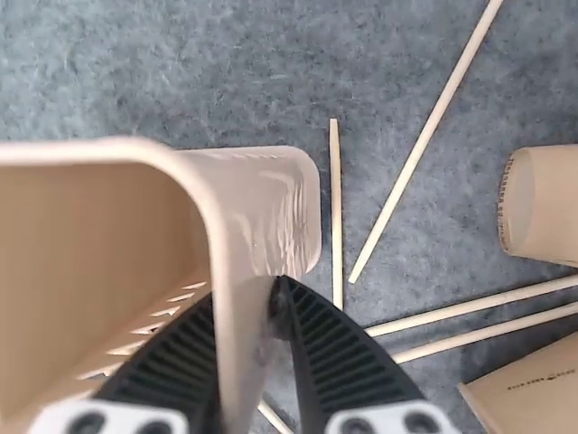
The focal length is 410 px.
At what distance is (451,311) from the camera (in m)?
0.23

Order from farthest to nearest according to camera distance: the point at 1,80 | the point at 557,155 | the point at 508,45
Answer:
1. the point at 1,80
2. the point at 508,45
3. the point at 557,155

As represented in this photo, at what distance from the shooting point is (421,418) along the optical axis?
0.254 feet

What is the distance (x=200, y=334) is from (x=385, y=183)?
6.09 inches

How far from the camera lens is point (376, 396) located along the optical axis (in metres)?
0.08

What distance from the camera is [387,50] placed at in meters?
0.22

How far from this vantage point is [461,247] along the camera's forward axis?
0.749 ft

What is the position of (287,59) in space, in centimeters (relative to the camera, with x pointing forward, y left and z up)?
(22.6, 0.6, 8.8)

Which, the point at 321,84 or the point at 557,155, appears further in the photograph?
the point at 321,84

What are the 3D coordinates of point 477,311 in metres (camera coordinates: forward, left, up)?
(0.233, -0.102, -0.054)

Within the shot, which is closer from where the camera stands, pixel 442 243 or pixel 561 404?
pixel 561 404

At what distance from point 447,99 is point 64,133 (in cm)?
22.3

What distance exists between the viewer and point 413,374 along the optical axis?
0.24 m

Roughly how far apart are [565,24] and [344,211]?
149 mm

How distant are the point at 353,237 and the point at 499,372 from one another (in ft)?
0.35

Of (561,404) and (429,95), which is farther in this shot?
(429,95)

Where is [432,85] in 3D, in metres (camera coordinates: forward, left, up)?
(0.220, -0.072, 0.071)

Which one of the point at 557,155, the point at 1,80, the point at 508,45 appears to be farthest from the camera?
the point at 1,80

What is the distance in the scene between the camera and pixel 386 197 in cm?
22.9

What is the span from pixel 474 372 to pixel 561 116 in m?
0.15

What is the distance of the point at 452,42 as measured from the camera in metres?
0.22

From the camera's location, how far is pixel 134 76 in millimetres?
236
